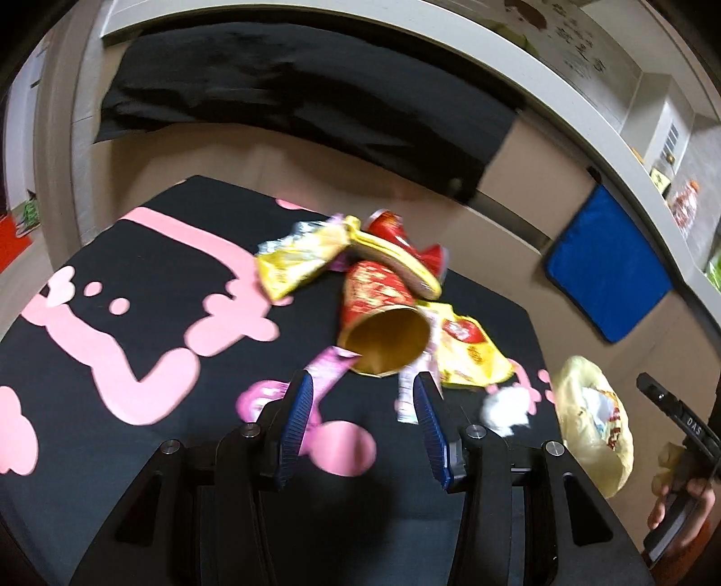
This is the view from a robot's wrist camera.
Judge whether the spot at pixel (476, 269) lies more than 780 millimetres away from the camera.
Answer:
No.
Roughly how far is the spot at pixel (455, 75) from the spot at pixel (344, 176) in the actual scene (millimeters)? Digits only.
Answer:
202
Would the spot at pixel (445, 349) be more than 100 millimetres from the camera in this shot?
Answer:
Yes.
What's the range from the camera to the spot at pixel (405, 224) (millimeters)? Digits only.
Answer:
377
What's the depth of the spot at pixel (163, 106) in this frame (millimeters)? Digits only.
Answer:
257
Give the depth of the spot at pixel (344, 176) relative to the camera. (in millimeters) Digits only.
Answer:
346
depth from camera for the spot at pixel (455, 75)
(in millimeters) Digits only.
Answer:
233
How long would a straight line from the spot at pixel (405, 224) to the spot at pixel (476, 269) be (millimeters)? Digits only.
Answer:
131
